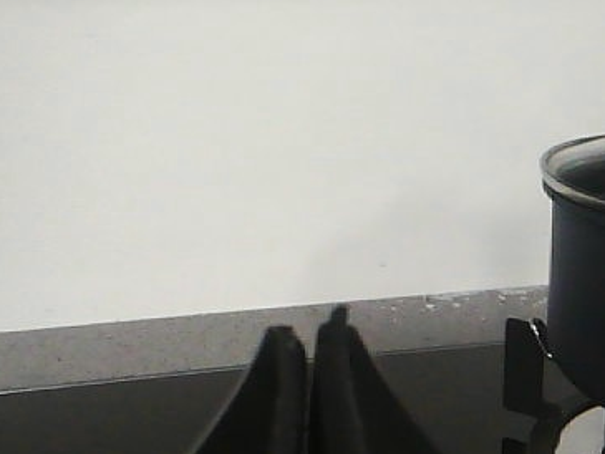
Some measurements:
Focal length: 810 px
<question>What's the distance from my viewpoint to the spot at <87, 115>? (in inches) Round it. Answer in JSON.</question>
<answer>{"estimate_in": 21}</answer>
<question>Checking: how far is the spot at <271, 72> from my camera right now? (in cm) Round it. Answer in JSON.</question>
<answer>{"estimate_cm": 56}</answer>
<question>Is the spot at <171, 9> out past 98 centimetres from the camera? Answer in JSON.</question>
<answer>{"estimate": false}</answer>
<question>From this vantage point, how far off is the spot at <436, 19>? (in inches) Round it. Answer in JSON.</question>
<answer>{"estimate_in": 22}</answer>
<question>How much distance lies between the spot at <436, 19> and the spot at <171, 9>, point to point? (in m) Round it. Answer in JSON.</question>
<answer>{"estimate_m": 0.19}</answer>
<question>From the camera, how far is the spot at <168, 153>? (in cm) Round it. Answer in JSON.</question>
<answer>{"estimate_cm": 55}</answer>
